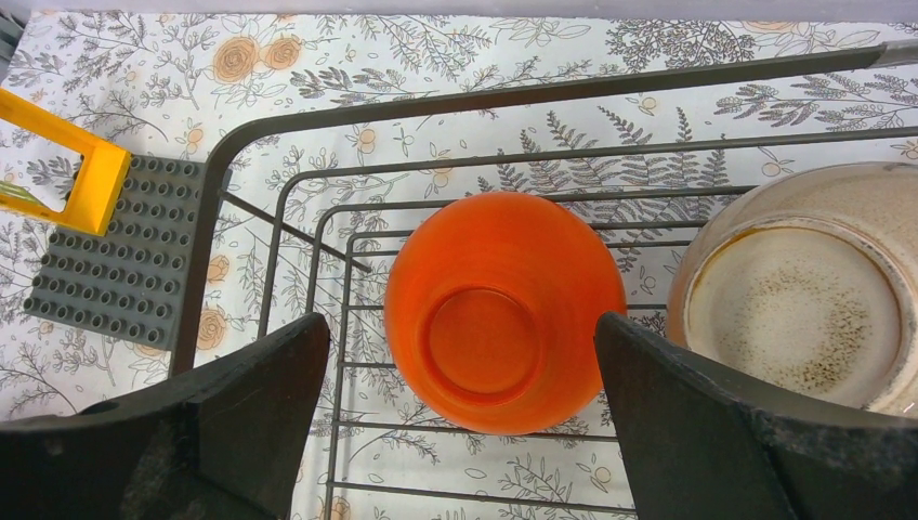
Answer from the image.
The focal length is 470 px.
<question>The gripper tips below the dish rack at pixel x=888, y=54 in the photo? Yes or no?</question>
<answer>Yes</answer>
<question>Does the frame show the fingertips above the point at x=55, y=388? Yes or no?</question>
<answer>Yes</answer>
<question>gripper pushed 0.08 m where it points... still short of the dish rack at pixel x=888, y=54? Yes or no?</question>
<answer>No</answer>
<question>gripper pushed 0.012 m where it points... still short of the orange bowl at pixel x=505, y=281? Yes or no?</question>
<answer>Yes</answer>
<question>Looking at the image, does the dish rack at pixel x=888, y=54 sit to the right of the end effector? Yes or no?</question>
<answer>Yes</answer>
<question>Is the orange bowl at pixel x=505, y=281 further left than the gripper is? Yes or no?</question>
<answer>No</answer>
